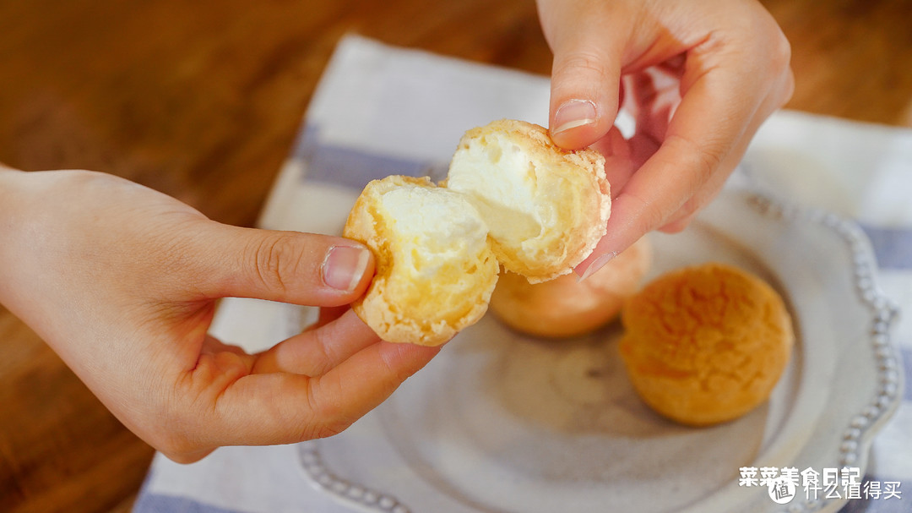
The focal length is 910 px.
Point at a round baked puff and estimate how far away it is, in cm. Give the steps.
Position in the image: (421, 260)
Edge pixels: (398, 176), (443, 341)
Span in pixels = √((443 − 398)² + (341 − 176)²) = 171 px
Real span ≈ 5.4 cm
Distance from the camera = focal length × real span / span in pixels = 910 × 5.4 / 171 = 28.7 cm
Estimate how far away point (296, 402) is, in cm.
30.6
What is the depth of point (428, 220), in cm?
28.8
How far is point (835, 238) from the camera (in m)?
0.421
